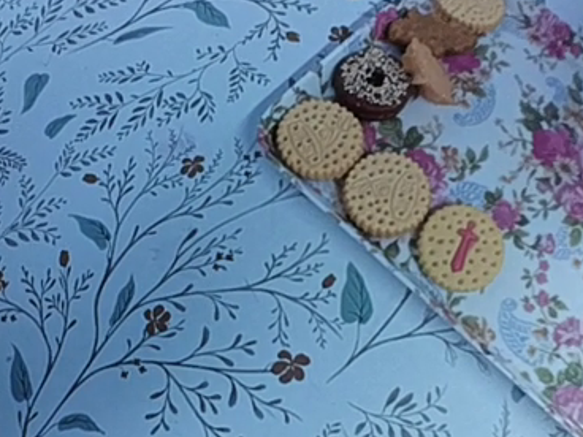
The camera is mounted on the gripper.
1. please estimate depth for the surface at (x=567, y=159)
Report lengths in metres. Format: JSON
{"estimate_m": 0.298}
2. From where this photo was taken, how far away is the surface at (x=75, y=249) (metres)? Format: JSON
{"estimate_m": 0.296}
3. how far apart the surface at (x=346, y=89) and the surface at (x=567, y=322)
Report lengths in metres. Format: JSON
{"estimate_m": 0.181}
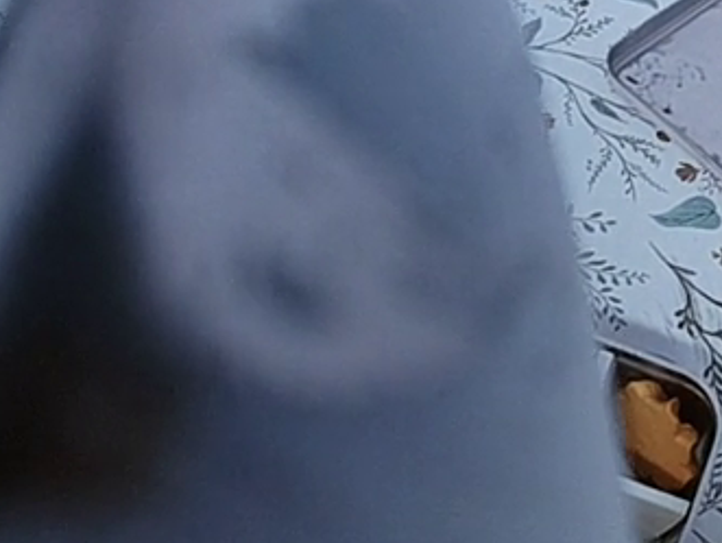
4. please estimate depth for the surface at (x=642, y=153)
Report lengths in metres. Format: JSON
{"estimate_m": 0.347}
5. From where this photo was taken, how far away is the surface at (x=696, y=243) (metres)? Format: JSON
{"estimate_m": 0.319}
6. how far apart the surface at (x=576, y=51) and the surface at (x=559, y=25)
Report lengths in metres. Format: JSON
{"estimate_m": 0.024}
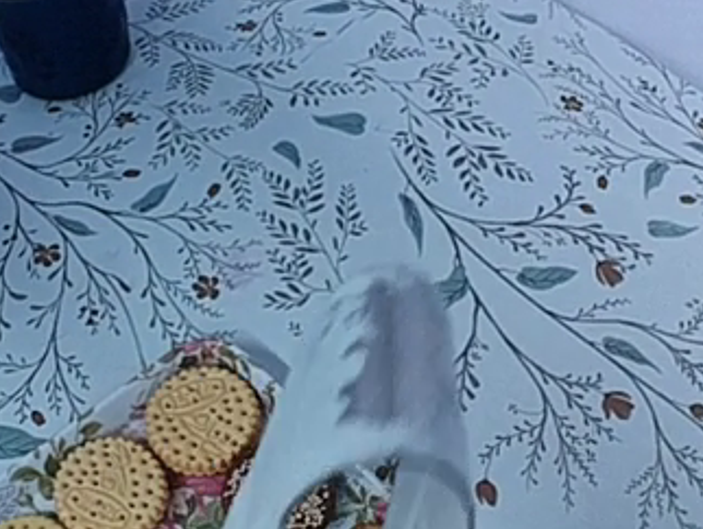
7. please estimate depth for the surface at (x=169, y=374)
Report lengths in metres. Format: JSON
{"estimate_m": 0.316}
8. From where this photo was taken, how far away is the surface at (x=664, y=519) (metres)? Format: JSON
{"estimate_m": 0.288}
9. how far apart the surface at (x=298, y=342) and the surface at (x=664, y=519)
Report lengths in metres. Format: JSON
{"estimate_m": 0.183}
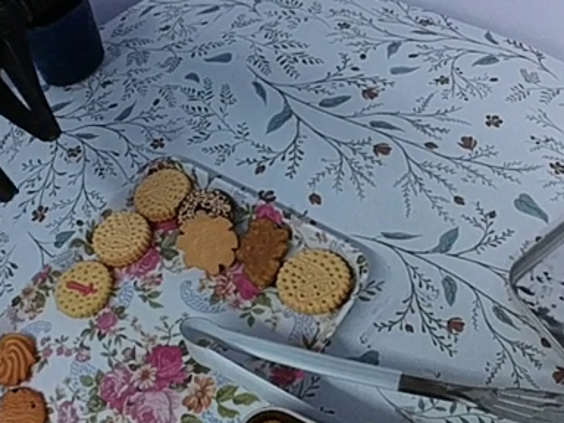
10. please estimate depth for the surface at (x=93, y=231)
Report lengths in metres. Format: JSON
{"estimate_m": 0.393}
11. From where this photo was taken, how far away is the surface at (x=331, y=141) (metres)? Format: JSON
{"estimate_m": 0.421}
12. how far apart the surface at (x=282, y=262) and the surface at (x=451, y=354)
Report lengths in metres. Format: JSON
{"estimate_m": 0.129}
